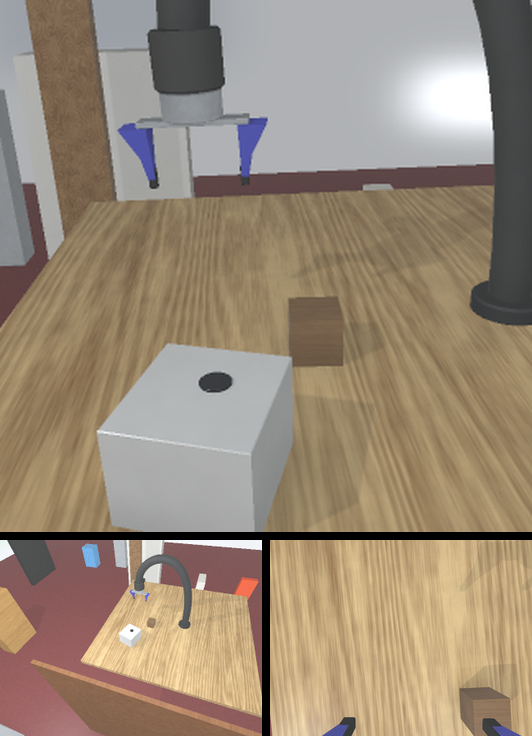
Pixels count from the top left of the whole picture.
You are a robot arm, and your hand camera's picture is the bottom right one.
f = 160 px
<question>Is it a move to the right to line the TCP up with the block? Reply YES or NO.</question>
<answer>YES</answer>
<question>Would moving the gripper 2.1 inches in its pointing direction leave it still before the block? Reply YES or NO.</question>
<answer>YES</answer>
